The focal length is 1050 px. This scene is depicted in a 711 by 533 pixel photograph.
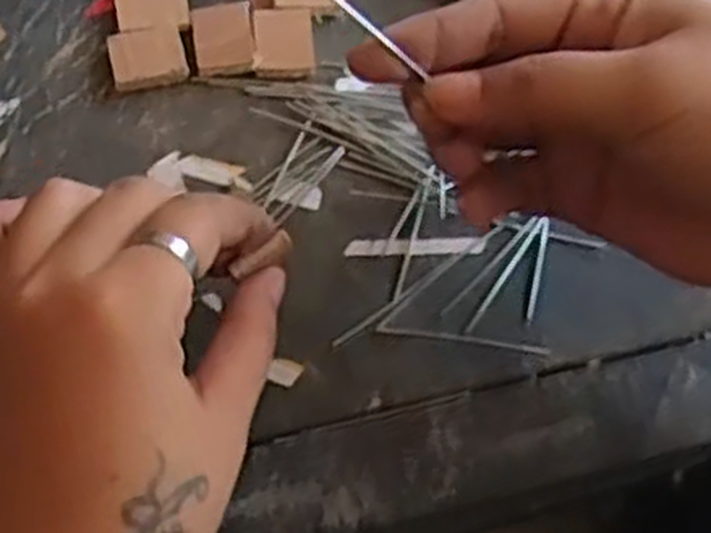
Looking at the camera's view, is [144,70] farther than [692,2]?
Yes

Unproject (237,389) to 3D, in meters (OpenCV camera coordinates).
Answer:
(-0.031, 0.032, 0.272)

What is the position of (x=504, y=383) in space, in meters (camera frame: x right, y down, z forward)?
(0.045, 0.036, 0.333)

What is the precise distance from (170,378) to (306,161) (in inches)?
4.91

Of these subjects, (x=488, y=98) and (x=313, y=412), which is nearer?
(x=488, y=98)

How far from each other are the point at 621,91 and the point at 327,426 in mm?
131

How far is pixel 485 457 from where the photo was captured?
0.323 meters

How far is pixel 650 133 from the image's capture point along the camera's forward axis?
259mm

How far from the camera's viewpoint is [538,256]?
347 mm

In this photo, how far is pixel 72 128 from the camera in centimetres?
34.1

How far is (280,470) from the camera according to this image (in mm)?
312

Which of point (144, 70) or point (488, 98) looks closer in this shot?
point (488, 98)

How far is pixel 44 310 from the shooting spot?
23.5cm

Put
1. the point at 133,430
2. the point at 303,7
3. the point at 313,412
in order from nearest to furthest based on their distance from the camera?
the point at 133,430 < the point at 313,412 < the point at 303,7

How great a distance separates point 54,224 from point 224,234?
0.146 feet

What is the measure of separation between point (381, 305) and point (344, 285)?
0.52 inches

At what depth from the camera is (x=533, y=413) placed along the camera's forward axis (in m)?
0.331

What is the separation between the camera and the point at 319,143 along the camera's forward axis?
1.150 feet

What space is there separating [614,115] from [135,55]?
0.164 m

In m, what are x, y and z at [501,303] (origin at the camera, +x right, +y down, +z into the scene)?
(0.046, 0.012, 0.341)

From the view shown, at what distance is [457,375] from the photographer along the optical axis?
331mm

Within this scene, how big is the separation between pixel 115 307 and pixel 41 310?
0.017 m

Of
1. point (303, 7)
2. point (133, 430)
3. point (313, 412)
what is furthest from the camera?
point (303, 7)
